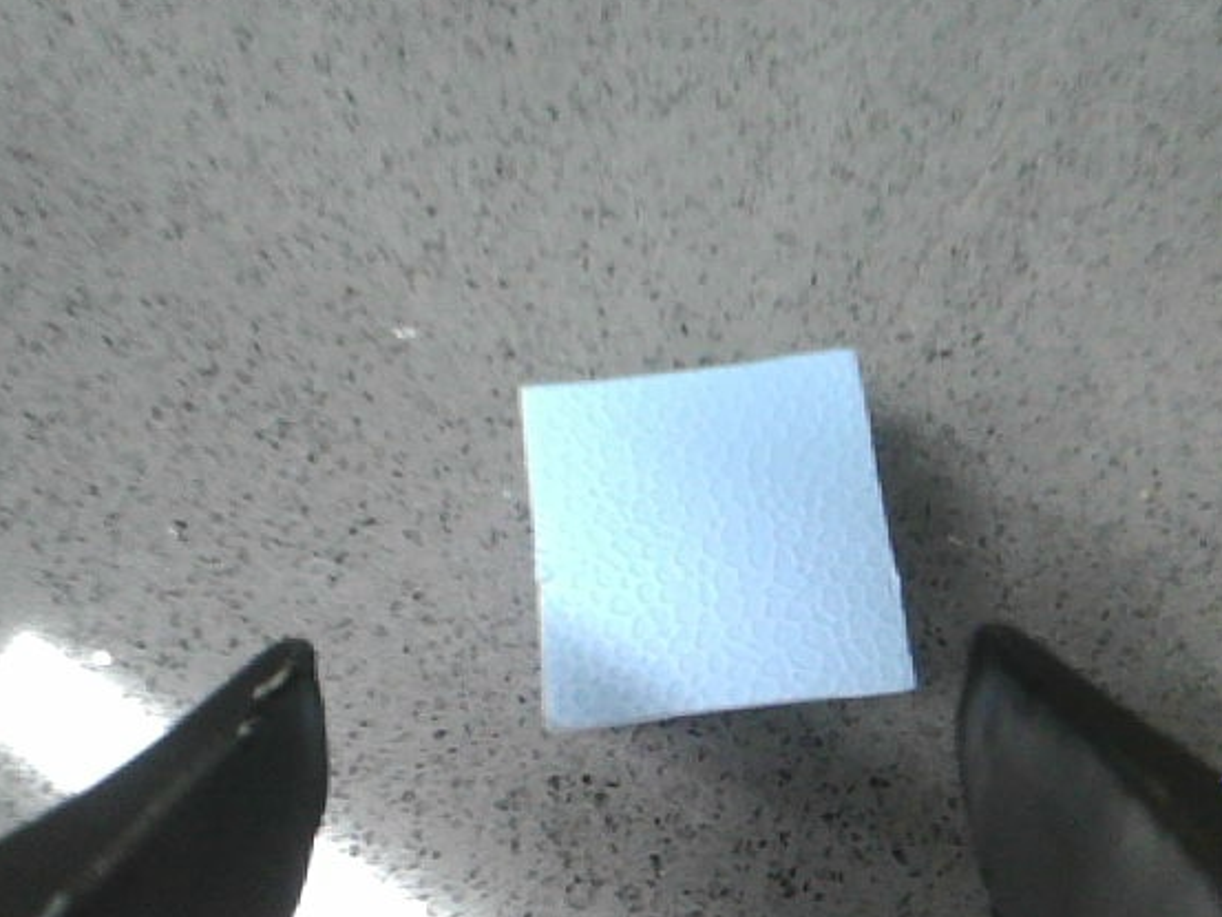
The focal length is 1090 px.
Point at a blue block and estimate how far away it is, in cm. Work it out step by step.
Location: (717, 564)
Edge pixels: (536, 559), (885, 519)
Size in the image = √((885 - 536)² + (559 - 519)²) = 351 px
Actual size ≈ 5.9 cm
Depth = focal length · actual size / size in the image = 1090 · 5.9 / 351 = 18.3 cm
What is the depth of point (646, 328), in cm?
25.7
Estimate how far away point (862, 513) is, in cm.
18.4
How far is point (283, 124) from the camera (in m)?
0.271
